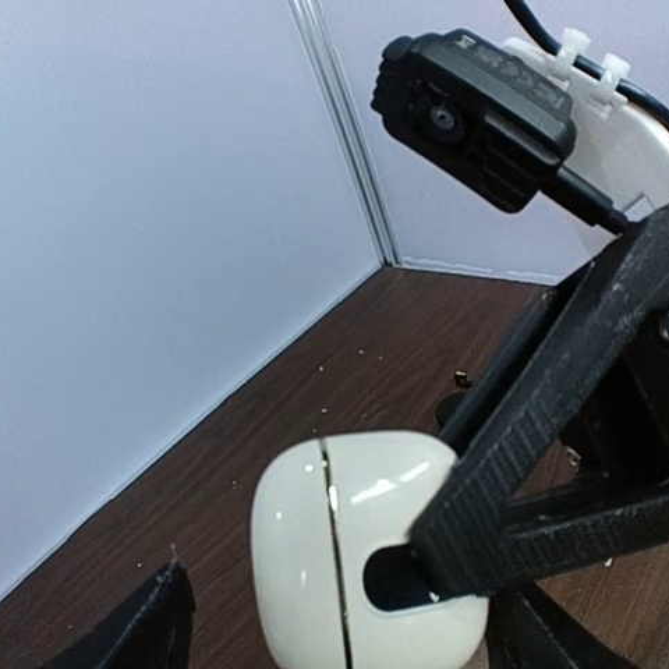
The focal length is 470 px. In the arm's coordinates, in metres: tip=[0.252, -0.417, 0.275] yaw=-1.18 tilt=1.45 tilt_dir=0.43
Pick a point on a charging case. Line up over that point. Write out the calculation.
Charging case: at (336, 544)
Spot straight below the gripper: (338, 591)
Gap right in the picture ≈ 0.008 m
Gap up in the picture ≈ -0.004 m
Picture right, in the arm's axes = (cos(yaw), sin(yaw)) = (cos(-1.18), sin(-1.18)) = (0.381, -0.925)
Picture up, in the arm's axes = (-sin(yaw), cos(yaw)) = (0.925, 0.381)
Move = gap right · picture right + gap up · picture up = 0.008 · (0.381, -0.925) + (-0.004) · (0.925, 0.381) = (-0.001, -0.009) m
Goal = tip + move = (0.252, -0.417) + (-0.001, -0.009) = (0.251, -0.426) m
Distance to move = √((-0.001)² + (-0.009)²) = 0.009 m
Lined up already (within 0.02 m)? 0.009 < 0.02, so yes
